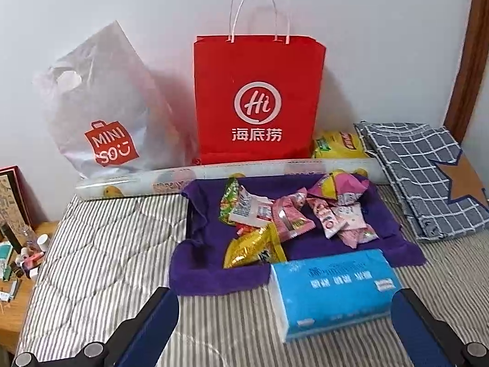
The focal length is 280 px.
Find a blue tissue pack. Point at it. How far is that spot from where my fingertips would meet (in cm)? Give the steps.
Where the fingertips would meet: at (284, 287), depth ≈ 13.1 cm
Blue tissue pack: at (318, 295), depth ≈ 30.7 cm
Ahead = object depth - fingertip depth = 30.7 - 13.1 = 17.6 cm
Right of the fingertips ≈ 3.8 cm
Down from the fingertips ≈ 5.7 cm
Total distance = √(ahead² + right² + down²) = √(17.6² + 3.8² + 5.7²) = 18.9 cm
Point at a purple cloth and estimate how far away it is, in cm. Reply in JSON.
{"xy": [196, 264], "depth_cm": 37.0}
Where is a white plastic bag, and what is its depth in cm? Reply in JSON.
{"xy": [107, 113], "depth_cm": 38.3}
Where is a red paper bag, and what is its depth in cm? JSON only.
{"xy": [257, 86], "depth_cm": 45.9}
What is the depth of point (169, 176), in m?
0.478
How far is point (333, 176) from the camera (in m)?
0.461
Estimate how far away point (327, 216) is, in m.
0.448
